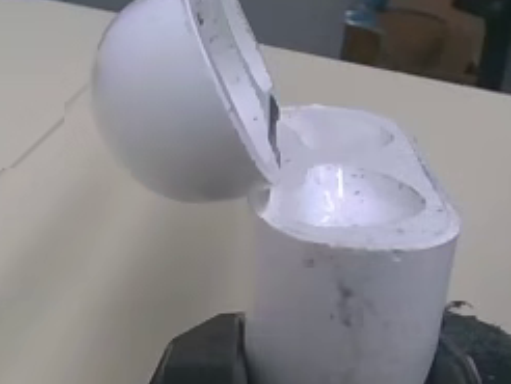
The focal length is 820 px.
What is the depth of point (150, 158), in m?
0.08
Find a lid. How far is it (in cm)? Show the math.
Position in the image: (183, 86)
Edge pixels: (136, 0), (235, 198)
Apparent size = sqrt((235 - 136)^2 + (198 - 0)^2) = 221 px
True size ≈ 2.2 cm
Distance = focal length * true size / apparent size = 820 * 2.2 / 221 = 8.2 cm
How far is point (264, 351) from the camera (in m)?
0.08
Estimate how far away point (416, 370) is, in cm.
7.8
